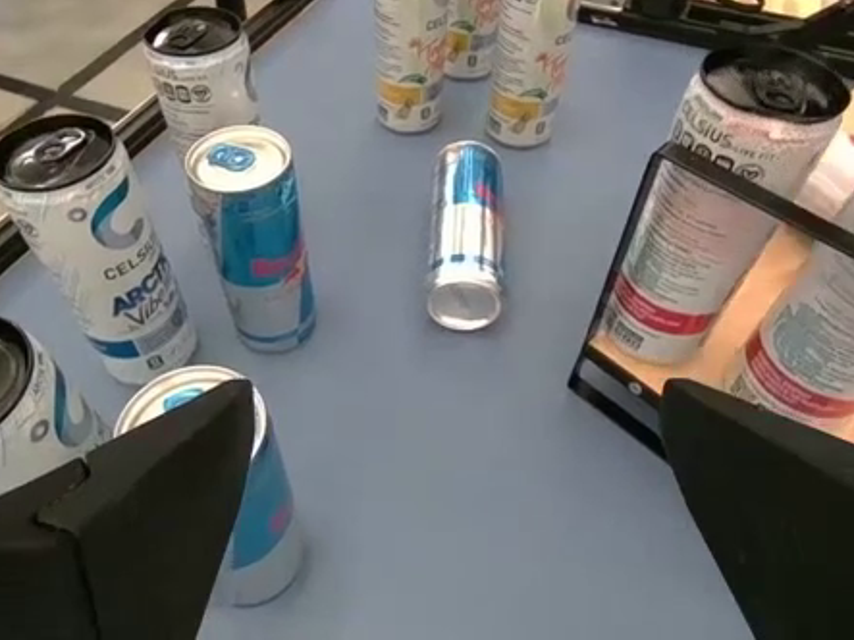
Turned a quarter turn counterclockwise, would the pale can at 415,4 sit above the newest can at 238,164 in the picture?
A. yes
B. no
A
If a photographer sorted just the pale can at 415,4 and the newest can at 238,164 into near and far layers, would the newest can at 238,164 go in the background or the foreground?
A. the foreground
B. the background
A
Going sideways from the left border of the picture to the pale can at 415,4, would the path cross the newest can at 238,164's horizontal position?
A. no
B. yes
B
Would a camera move just long enough to touch the pale can at 415,4 be too short to touch the newest can at 238,164?
A. yes
B. no
B
Working up from the photo's lower edge, would the pale can at 415,4 be met later than the newest can at 238,164?
A. yes
B. no
A
